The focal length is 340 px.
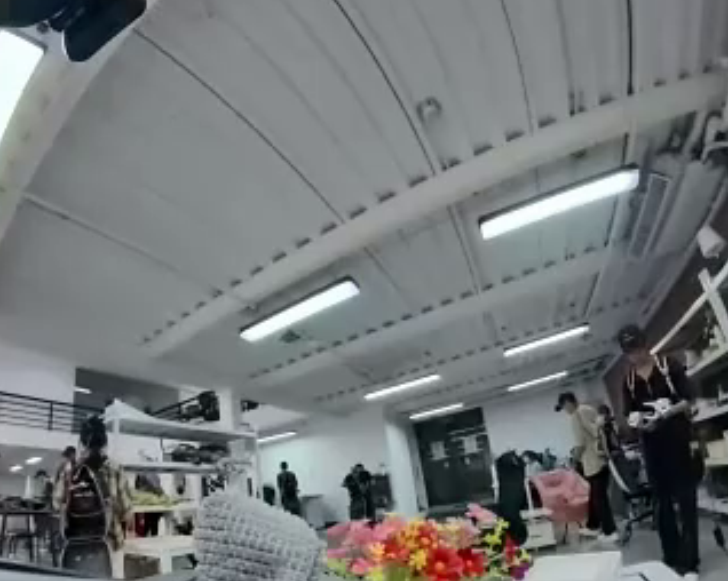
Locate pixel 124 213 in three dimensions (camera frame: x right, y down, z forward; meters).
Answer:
(-1.592, -0.642, 2.095)

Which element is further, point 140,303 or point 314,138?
point 140,303

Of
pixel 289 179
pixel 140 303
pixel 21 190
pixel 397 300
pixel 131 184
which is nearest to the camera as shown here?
pixel 21 190

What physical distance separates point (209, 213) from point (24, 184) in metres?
1.246

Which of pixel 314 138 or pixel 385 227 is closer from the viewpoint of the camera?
pixel 314 138

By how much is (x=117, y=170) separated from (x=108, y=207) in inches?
12.93

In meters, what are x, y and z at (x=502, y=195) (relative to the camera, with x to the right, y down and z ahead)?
(1.139, -0.794, 3.028)

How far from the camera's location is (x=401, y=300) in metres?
4.181

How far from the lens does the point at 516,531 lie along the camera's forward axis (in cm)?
257.0

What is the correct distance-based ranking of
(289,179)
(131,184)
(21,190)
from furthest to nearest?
(289,179)
(131,184)
(21,190)

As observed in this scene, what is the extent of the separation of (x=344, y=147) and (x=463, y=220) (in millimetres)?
1343

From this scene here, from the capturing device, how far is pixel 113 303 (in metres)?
2.775

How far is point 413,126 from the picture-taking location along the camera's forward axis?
7.569ft

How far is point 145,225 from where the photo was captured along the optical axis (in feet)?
7.364

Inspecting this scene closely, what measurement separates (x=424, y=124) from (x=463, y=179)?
475 millimetres

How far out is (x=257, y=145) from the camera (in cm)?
209.4

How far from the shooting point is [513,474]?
2907mm

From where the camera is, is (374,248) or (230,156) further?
(374,248)

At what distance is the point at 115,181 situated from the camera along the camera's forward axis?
1.881 meters

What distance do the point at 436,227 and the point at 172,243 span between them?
2.180m

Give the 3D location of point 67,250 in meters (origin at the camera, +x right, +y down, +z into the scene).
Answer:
(-2.206, -0.475, 2.102)

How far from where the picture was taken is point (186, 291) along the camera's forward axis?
2998 millimetres

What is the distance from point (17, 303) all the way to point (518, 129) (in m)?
4.363
